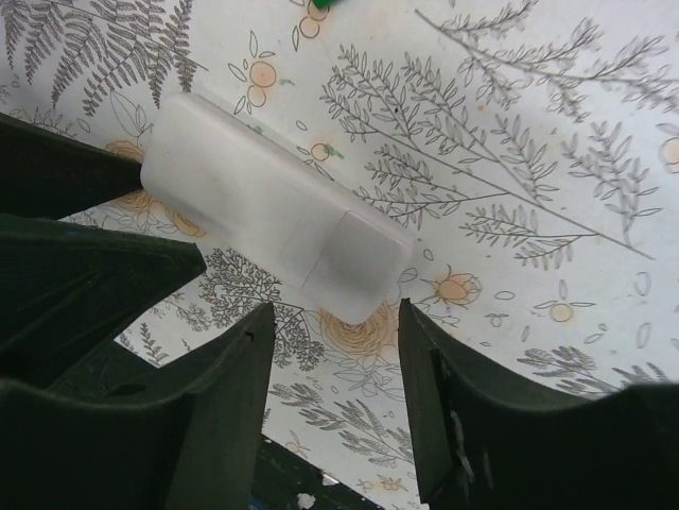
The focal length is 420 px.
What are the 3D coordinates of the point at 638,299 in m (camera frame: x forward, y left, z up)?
(0.176, -0.128, -0.017)

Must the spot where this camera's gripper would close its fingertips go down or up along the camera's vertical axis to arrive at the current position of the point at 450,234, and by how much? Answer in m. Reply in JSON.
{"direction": "up", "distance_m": 0.031}

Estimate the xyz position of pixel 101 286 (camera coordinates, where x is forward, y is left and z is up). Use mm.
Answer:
(140, 81, -9)

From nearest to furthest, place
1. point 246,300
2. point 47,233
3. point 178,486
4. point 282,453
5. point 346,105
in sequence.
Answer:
1. point 178,486
2. point 47,233
3. point 346,105
4. point 246,300
5. point 282,453

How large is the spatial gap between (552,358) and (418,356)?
0.398 ft

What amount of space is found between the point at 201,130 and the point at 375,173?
0.081 meters

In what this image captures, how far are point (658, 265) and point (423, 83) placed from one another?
12.2 centimetres

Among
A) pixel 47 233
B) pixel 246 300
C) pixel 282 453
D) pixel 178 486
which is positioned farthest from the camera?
pixel 282 453

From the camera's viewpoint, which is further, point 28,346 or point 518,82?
point 518,82

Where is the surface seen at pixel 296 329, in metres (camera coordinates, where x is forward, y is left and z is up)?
(0.231, 0.024, -0.039)

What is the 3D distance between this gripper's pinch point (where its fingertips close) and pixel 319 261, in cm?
4.7

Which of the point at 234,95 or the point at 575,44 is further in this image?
the point at 234,95

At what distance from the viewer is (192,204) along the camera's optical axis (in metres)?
0.200

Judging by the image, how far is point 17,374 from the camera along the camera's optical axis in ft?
0.441

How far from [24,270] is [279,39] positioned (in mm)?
133

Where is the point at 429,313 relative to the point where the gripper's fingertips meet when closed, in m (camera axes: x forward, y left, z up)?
(0.056, -0.045, -0.008)

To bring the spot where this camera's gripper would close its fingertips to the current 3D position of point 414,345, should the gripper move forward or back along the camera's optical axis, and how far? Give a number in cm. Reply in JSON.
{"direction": "back", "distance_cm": 3.4}

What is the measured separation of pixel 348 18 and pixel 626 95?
0.364 ft

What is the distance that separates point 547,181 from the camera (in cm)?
17.0

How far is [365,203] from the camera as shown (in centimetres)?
19.1

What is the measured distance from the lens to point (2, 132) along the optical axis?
175 millimetres

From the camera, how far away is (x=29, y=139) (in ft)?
0.595

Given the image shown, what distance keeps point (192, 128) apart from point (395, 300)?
0.125 m

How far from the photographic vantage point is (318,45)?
0.177m

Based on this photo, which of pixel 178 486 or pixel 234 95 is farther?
pixel 234 95

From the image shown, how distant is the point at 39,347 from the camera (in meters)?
0.136

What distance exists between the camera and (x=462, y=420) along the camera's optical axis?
71 mm
